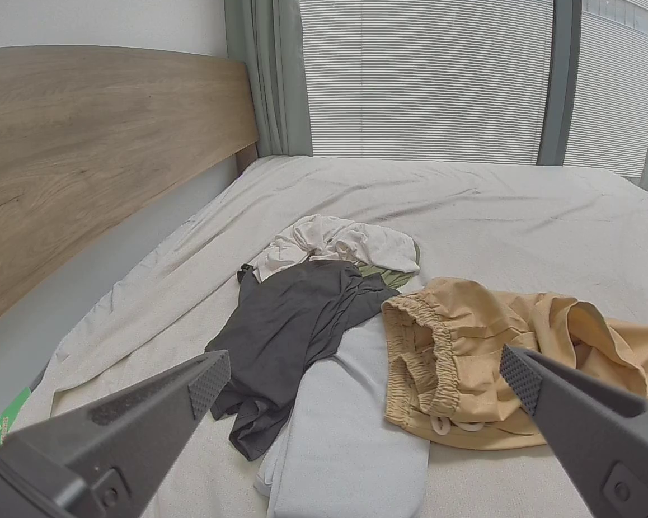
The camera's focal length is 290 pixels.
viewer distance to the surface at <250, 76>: 117.7 centimetres
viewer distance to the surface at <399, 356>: 36.1 centimetres
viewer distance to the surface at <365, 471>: 26.1 centimetres
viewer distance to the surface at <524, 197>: 84.5 centimetres
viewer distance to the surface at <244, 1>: 97.1 centimetres
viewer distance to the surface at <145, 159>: 65.0 centimetres
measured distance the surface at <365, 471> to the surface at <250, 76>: 145.0 centimetres
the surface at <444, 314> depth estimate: 35.2 centimetres
